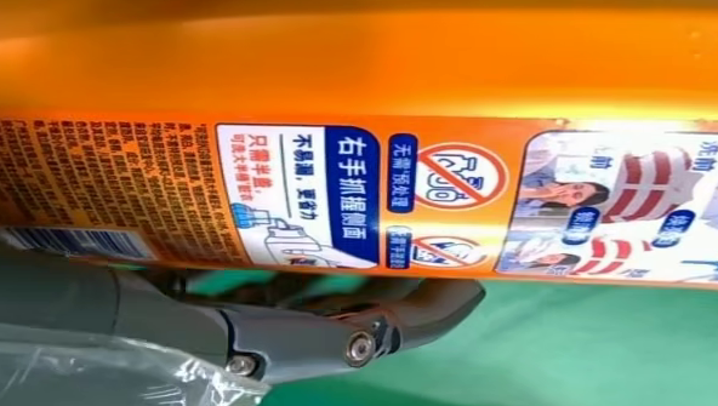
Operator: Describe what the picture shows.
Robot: An orange container with a Chinese label lies sideways above a dark gripper finger, with a green surface behind them.
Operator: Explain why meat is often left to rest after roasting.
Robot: Resting lets the juices settle back through the meat, so less is lost when it is cut.
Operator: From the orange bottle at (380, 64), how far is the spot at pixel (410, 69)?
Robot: 0.2 inches
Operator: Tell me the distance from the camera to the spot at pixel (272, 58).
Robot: 3.5 inches
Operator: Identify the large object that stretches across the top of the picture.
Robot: An orange container with a printed label
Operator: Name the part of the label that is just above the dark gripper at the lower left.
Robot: The barcode
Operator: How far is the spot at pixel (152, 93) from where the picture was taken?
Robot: 3.5 inches
